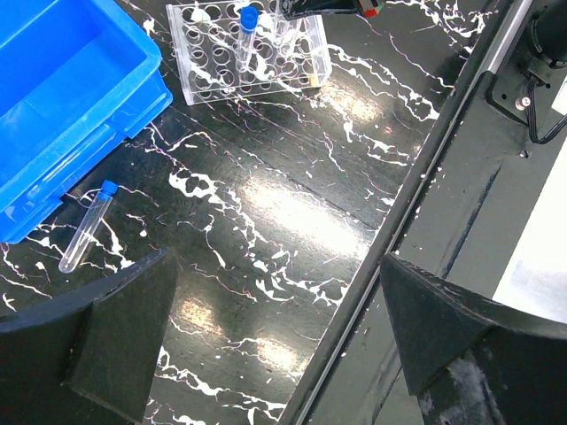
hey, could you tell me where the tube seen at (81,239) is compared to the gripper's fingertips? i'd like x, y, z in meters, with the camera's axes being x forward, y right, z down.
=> (0.153, -0.177, 0.002)
